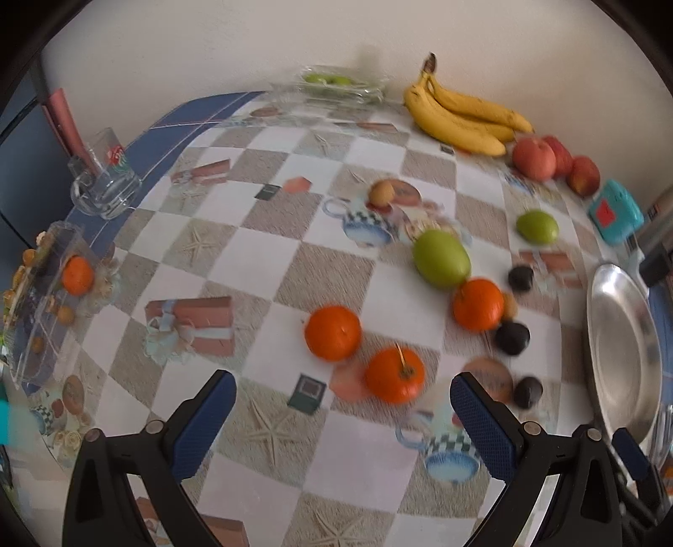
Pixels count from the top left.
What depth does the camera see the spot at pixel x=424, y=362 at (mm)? 174 mm
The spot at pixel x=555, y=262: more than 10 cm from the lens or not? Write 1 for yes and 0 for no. 1
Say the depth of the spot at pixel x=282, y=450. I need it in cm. 14.6 cm
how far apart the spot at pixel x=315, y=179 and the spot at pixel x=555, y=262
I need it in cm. 28.6 cm
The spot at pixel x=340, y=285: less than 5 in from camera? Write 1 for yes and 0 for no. 0
